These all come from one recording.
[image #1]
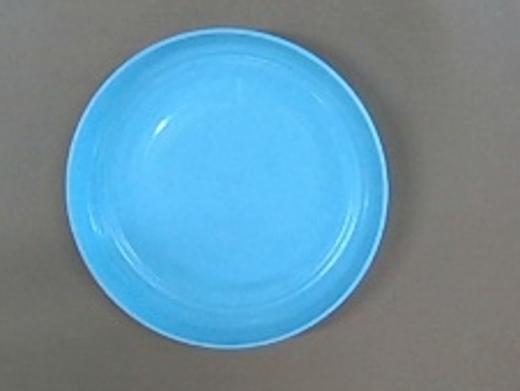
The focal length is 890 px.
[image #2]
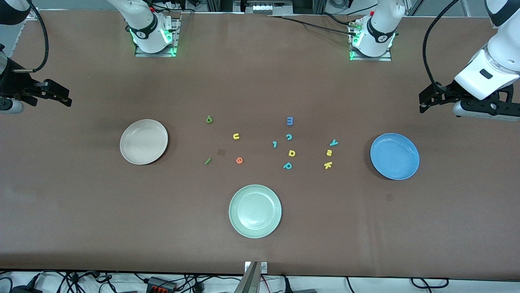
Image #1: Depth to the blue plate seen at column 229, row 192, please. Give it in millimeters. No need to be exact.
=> Around 567 mm.
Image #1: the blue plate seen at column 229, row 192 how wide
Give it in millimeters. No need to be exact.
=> Looks like 201 mm.
